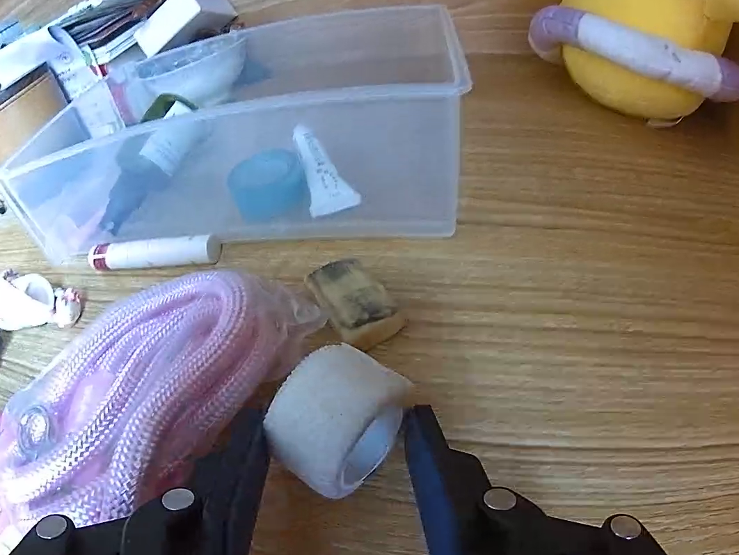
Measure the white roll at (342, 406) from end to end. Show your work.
Actual size ≈ 3.7 cm
Endpoints: (299, 478), (372, 358)
Apparent size = √((372 − 299)² + (478 − 358)²) = 140 px
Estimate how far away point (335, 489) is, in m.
0.106
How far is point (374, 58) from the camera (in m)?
0.252
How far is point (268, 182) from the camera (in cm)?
17.4
